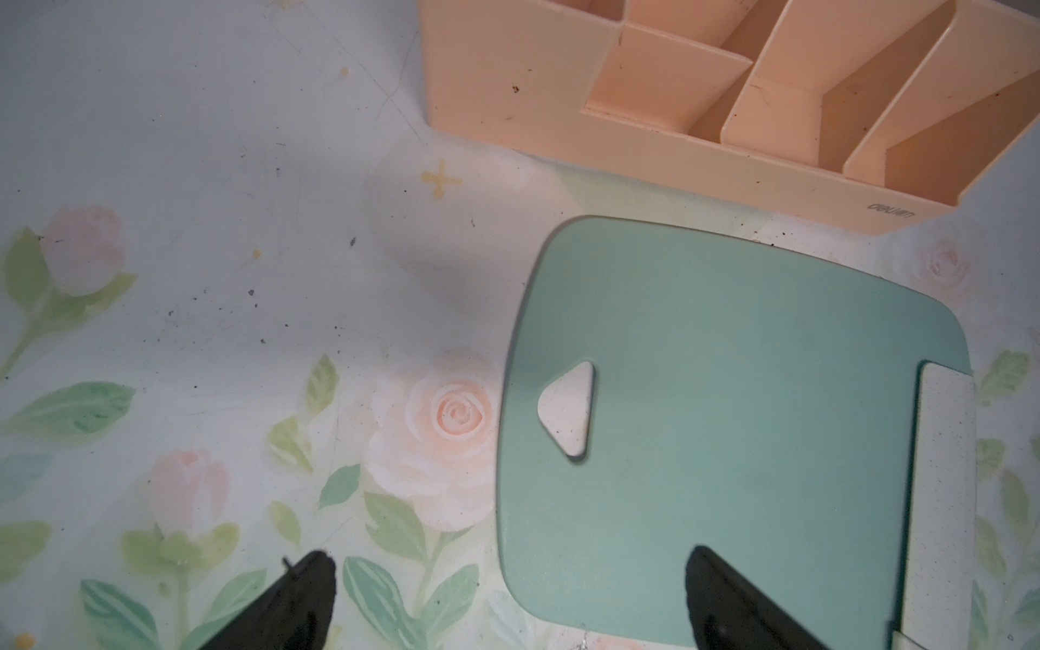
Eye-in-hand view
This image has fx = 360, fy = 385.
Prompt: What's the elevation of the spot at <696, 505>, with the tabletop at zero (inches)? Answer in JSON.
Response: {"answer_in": 0.0}

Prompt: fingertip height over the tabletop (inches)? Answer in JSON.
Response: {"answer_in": 4.9}

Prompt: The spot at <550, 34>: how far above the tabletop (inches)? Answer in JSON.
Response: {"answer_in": 3.3}

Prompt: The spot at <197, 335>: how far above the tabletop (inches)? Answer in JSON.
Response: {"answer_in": 0.0}

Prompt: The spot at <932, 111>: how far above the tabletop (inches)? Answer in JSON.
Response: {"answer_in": 1.8}

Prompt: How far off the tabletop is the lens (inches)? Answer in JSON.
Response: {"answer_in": 8.7}

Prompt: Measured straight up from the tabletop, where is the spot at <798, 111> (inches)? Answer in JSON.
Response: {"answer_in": 1.1}

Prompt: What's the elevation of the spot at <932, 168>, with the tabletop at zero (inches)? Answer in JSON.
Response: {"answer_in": 1.5}

